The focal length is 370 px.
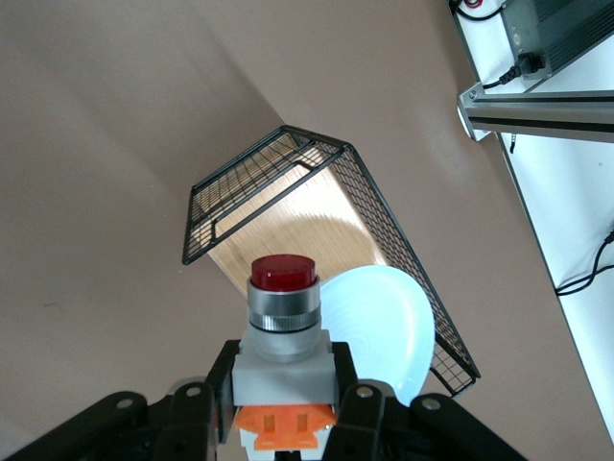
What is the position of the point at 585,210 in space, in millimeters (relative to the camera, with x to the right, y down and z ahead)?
(524, -45, 700)

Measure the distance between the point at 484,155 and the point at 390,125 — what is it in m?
0.17

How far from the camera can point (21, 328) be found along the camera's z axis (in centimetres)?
50.5

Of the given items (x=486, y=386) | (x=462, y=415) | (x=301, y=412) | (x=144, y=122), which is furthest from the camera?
(x=486, y=386)

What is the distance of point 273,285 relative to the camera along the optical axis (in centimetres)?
12.7

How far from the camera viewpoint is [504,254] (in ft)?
2.22

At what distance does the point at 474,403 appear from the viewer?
2.589 ft

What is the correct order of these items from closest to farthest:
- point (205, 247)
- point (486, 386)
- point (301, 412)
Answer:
point (301, 412), point (205, 247), point (486, 386)

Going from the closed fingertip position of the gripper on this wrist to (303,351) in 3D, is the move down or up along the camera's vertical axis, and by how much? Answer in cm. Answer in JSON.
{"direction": "up", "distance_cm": 2.1}

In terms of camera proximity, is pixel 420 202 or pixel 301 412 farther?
pixel 420 202

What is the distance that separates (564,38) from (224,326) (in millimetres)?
647

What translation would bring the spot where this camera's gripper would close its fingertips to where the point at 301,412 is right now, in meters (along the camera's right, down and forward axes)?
(0.007, 0.001, -0.033)

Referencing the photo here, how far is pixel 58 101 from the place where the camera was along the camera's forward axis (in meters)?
0.43

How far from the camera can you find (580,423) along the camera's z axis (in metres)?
0.91

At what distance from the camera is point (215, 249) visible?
37.2cm

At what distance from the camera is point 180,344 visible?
57.1cm

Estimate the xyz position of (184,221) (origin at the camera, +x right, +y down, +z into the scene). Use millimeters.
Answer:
(-173, -18, 514)

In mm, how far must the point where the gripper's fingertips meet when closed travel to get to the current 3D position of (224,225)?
208

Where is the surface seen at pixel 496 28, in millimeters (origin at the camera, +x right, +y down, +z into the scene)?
(275, -303, 543)

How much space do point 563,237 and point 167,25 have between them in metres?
0.75

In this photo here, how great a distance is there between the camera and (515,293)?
716mm

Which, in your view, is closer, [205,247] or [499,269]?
[205,247]

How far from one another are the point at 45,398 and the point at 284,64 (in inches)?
23.10

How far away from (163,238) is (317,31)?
34.4 centimetres

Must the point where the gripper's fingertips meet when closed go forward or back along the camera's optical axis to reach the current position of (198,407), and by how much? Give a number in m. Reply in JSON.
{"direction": "back", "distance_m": 0.057}

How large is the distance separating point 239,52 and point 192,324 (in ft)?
1.28
